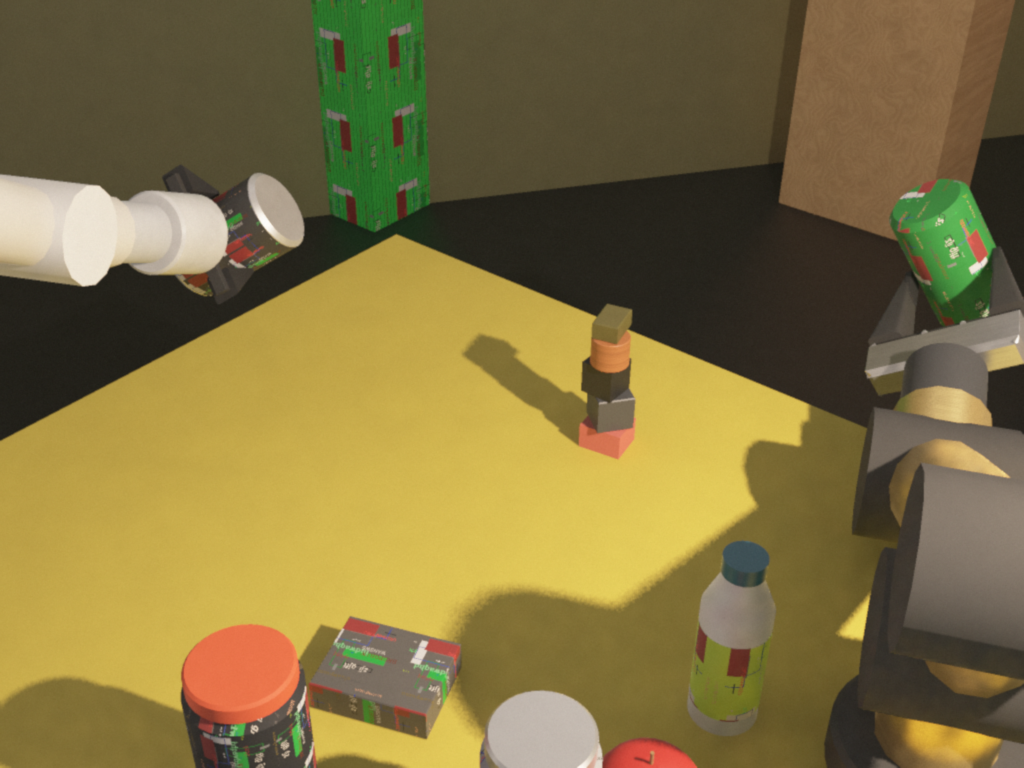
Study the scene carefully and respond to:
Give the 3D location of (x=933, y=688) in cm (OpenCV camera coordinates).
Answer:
(24.8, 17.9, 70.8)

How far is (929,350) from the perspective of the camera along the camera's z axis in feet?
3.32

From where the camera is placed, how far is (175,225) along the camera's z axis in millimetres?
981

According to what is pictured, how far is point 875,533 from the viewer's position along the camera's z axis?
3.051 feet

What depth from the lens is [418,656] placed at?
0.86 meters

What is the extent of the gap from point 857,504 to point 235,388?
0.60 m

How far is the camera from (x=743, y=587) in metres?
0.77

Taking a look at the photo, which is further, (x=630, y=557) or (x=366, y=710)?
(x=630, y=557)

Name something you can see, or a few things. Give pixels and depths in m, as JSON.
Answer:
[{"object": "cube", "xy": [604, 381], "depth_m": 1.054}, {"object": "block", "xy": [611, 324], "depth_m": 1.027}]

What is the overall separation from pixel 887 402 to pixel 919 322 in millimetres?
359

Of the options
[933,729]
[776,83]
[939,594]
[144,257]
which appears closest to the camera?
[939,594]

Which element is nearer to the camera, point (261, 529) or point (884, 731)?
point (884, 731)

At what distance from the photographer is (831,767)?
0.80 m

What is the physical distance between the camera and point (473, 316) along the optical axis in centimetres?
129.4

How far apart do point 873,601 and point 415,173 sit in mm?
2574

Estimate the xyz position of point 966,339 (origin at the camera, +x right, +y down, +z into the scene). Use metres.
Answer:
(0.387, -0.038, 1.023)

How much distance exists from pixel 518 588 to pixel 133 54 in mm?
2333

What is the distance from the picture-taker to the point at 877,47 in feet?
9.65
